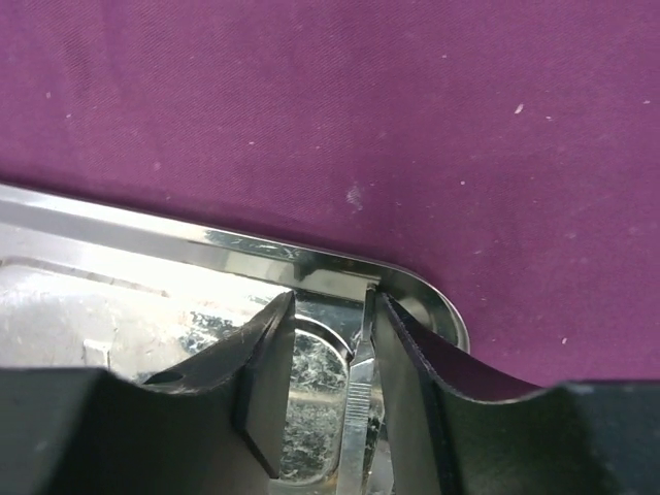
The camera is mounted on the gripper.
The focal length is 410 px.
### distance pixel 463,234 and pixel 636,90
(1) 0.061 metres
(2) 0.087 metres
(1)

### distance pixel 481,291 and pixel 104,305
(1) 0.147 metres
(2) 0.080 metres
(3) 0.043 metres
(1)

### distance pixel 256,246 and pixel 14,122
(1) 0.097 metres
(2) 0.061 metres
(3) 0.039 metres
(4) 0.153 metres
(1)

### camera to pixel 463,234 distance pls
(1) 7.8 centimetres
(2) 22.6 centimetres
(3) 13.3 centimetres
(3)

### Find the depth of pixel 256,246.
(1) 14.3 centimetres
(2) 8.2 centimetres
(1)

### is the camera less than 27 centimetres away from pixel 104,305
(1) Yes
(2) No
(1)

